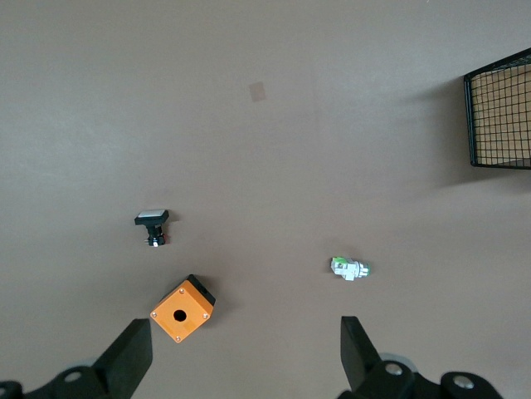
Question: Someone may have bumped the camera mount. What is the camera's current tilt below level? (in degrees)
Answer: 81°.

